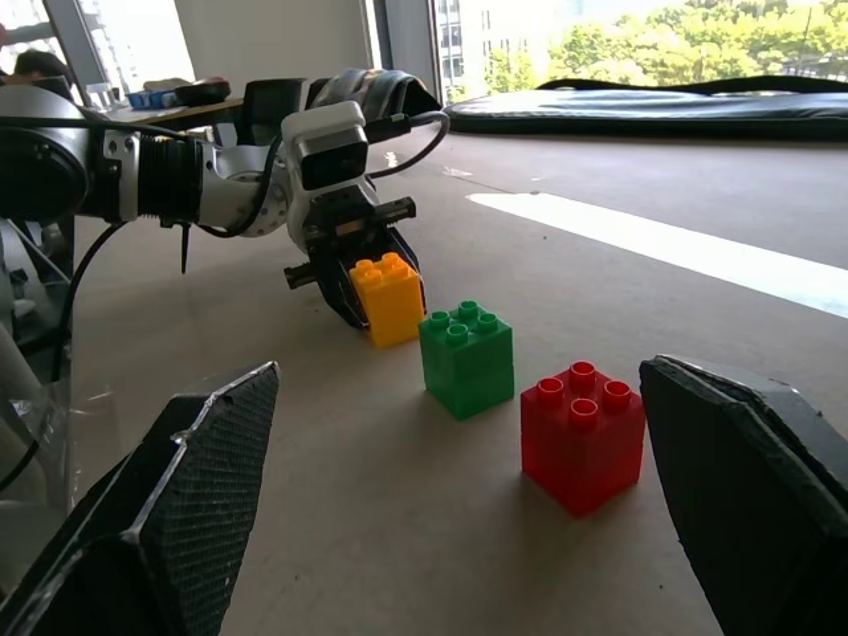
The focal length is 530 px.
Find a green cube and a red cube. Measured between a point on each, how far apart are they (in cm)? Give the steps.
Green cube: at (467, 345), depth ≈ 22.5 cm
Red cube: at (581, 416), depth ≈ 16.9 cm
Difference in the image plane ≈ 3.7 cm
Depth difference = 22.5 - 16.9 = 5.6 cm
Distance = sqrt(difference in the image plane^2 + depth difference^2) = sqrt(3.7^2 + 5.6^2) = 6.7 cm
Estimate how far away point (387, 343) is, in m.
0.300
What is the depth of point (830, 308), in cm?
27.1
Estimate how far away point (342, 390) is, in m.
0.269
